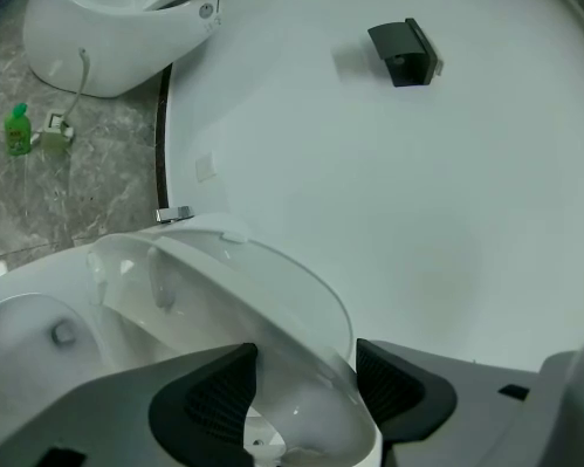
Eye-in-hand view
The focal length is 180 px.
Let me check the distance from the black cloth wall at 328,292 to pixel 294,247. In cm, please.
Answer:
Not in the image
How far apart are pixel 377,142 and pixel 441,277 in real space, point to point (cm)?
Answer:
39.9
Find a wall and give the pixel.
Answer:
442,211
